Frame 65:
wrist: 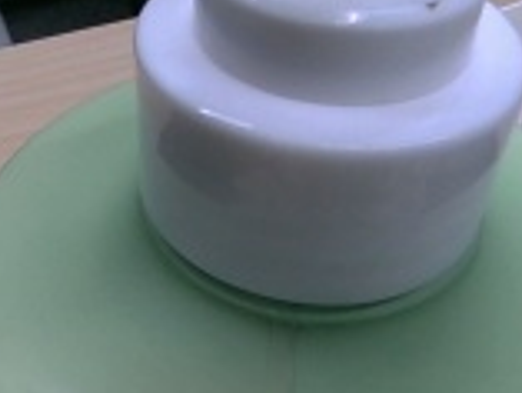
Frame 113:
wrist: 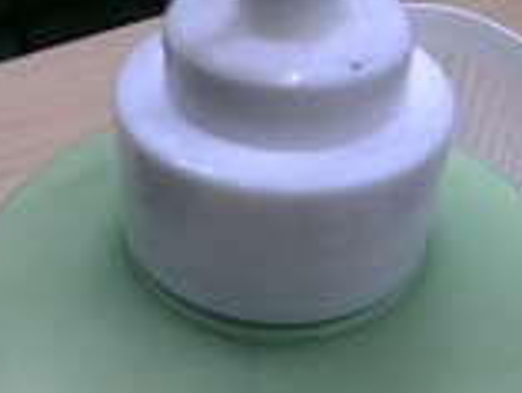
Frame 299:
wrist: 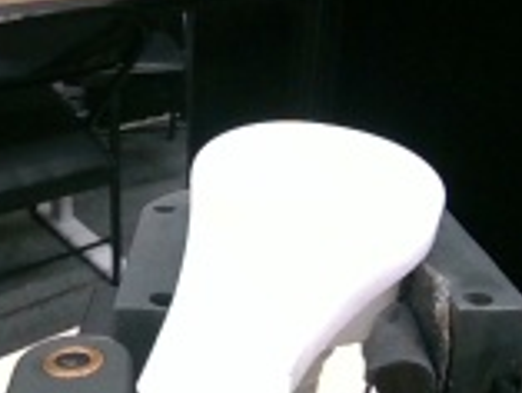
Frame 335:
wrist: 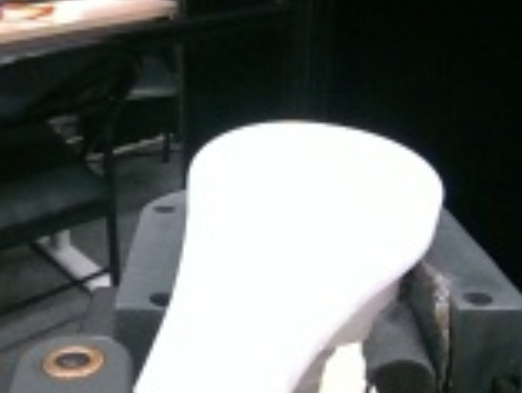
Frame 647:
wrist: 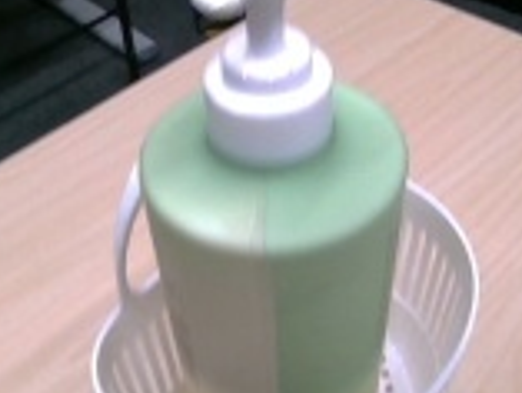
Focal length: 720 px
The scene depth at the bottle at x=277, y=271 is 20.7 cm.
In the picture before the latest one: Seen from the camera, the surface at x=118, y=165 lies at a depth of 253.3 cm.
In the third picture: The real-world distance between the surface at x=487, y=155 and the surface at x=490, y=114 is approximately 7.7 cm.
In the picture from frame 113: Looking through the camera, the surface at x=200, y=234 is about 6.7 cm away.
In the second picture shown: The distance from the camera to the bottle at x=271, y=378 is 7.1 cm.
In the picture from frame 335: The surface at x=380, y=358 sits 8.5 cm from the camera.
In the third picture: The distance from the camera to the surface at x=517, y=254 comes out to 140.3 cm.
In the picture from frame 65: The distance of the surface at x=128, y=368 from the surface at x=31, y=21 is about 178.7 cm.
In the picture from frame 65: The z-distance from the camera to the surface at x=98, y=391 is 6.6 cm.
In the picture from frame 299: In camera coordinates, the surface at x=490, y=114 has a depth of 136.4 cm.
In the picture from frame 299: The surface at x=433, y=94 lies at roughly 144.2 cm from the camera.
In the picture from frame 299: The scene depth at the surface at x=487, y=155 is 139.1 cm.
